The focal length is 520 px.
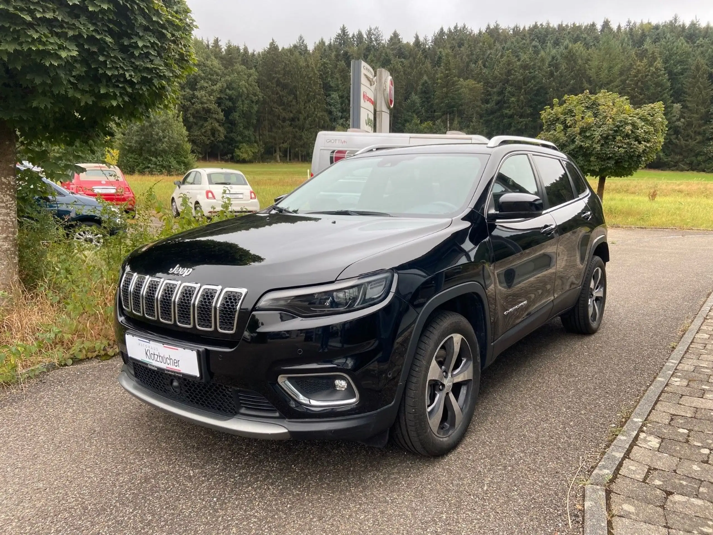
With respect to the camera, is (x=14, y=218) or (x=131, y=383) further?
(x=14, y=218)

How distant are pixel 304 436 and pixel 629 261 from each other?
8.93 metres

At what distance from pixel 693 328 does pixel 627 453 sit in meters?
2.97

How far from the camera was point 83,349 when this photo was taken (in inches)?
170

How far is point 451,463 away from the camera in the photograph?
276cm

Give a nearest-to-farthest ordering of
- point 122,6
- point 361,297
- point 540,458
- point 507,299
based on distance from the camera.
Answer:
point 361,297 → point 540,458 → point 507,299 → point 122,6

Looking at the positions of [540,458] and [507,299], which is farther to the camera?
[507,299]

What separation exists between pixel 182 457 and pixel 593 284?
3.95 m

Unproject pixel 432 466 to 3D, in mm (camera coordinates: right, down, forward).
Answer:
(393, 1036, 2729)

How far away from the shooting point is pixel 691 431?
3.05m

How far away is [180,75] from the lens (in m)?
4.91

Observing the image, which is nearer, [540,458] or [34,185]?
[540,458]

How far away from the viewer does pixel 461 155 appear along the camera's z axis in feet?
12.2

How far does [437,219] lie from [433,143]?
56.7 inches

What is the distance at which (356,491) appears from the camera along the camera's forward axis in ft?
8.27

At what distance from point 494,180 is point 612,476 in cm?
185

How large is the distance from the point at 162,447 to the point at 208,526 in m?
0.82

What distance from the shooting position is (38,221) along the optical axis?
5453mm

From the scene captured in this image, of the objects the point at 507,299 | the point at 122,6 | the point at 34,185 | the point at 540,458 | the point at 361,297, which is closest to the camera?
the point at 361,297

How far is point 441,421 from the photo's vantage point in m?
2.87

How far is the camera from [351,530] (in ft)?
7.34

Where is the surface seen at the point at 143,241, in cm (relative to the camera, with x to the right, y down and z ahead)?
(-222, -27, 548)

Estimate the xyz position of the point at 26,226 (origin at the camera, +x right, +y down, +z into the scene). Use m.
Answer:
(-3.38, -0.42, 5.38)
